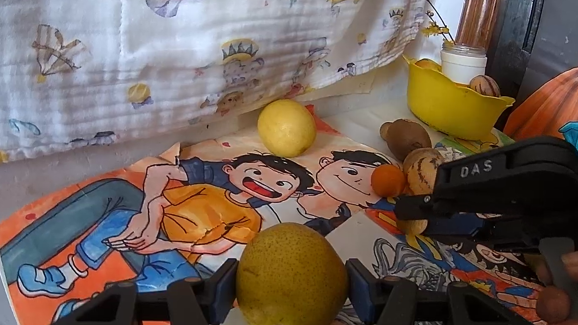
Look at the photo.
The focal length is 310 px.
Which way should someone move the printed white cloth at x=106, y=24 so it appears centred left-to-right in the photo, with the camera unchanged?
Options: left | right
right

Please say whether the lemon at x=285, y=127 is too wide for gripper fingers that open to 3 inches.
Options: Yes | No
No

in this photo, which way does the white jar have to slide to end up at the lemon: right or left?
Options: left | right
left

